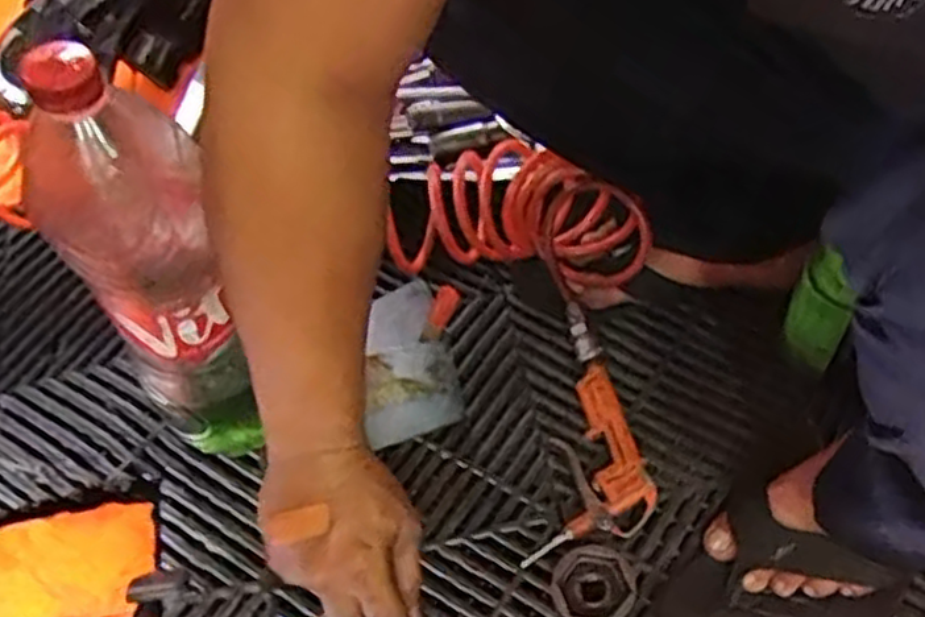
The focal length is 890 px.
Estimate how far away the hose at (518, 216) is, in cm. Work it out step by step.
Edges: (389, 213), (650, 252)
Actual size ≈ 20.5 cm
Apparent size = √((650 − 389)² + (252 − 213)²) = 264 px
Distance = focal length × actual size ÷ apparent size = 890 × 20.5 ÷ 264 = 69.1 cm
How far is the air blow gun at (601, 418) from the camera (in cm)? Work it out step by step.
Edges: (574, 300), (524, 570)
Actual size ≈ 19.4 cm
Apparent size = √((574 − 524)² + (570 − 300)²) = 275 px
Distance = focal length × actual size ÷ apparent size = 890 × 19.4 ÷ 275 = 62.8 cm
